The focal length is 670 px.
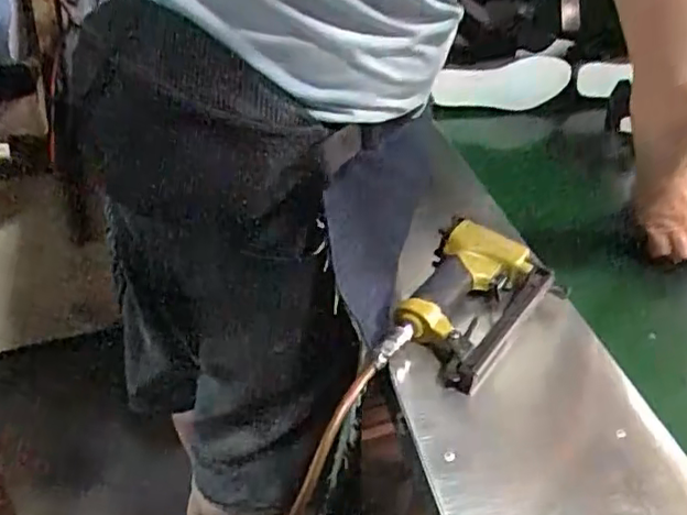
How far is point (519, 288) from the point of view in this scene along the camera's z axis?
2.285 feet

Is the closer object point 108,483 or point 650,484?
point 650,484

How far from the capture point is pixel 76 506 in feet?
3.73

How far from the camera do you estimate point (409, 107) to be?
579mm

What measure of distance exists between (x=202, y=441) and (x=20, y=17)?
0.70m

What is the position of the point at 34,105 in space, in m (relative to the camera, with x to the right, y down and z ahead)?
(-0.476, -0.235, 1.028)

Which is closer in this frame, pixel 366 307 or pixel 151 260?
pixel 366 307

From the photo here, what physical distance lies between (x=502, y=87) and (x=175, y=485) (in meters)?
0.89

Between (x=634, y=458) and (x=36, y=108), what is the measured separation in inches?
37.27

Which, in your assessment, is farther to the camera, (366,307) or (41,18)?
(41,18)

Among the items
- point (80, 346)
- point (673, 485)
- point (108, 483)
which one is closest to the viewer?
point (673, 485)

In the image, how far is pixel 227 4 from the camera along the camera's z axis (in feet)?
1.82

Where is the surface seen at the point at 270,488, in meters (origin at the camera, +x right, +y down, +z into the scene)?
(-0.093, 0.292, 0.844)

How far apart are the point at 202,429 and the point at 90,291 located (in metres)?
0.53

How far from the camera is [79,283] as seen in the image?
4.057 ft

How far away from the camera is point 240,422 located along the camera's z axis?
0.83 m

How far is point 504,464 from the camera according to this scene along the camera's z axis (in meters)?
0.57

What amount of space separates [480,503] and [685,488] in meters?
0.17

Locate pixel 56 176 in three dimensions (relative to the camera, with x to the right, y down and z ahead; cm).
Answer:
(-45.9, -13.0, 106.7)

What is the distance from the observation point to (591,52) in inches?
51.38

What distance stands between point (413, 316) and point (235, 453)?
13.81 inches

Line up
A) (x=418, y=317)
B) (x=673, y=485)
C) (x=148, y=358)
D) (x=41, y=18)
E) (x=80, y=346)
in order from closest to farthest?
(x=673, y=485), (x=418, y=317), (x=148, y=358), (x=41, y=18), (x=80, y=346)

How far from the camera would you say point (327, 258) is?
61.4cm
